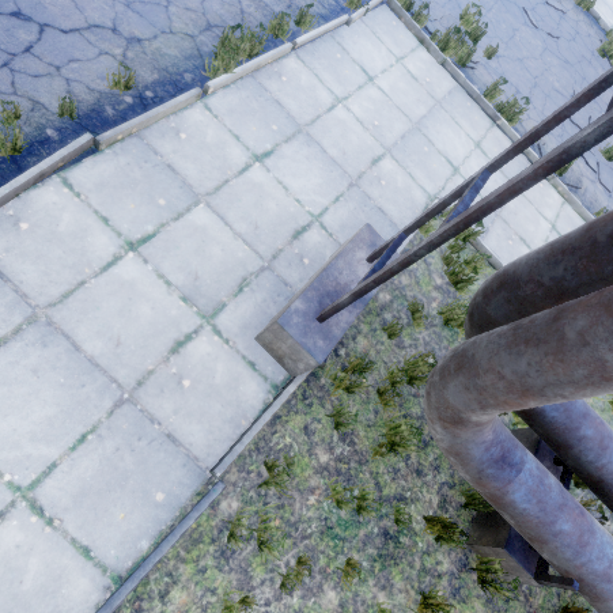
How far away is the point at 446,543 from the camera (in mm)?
4438

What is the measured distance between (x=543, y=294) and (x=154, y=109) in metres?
4.25

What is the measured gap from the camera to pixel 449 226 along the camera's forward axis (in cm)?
274

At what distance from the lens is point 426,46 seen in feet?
26.6

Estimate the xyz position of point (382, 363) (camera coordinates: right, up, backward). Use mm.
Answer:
(873, -660, -5082)

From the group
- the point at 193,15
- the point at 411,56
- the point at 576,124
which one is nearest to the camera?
the point at 193,15

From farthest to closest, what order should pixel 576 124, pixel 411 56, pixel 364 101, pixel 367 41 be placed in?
pixel 576 124
pixel 411 56
pixel 367 41
pixel 364 101

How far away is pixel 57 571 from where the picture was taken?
3.07 m

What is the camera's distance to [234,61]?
524cm

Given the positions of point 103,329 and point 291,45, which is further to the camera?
point 291,45

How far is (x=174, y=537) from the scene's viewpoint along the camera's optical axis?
11.0 feet

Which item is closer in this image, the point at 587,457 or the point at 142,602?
the point at 142,602

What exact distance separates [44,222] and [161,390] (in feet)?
6.11

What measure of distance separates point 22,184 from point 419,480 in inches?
192

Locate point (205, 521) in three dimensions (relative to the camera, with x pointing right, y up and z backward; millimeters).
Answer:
(-850, -1799, -3634)

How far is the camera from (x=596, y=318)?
2420 mm

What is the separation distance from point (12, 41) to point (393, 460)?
5.88 metres

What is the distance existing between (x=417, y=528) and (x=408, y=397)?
1.34 m

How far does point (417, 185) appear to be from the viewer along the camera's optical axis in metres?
6.57

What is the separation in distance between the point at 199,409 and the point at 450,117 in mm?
6655

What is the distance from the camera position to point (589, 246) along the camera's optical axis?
3.18 meters

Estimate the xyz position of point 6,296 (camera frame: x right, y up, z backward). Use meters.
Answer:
(-2.47, 0.08, -3.49)
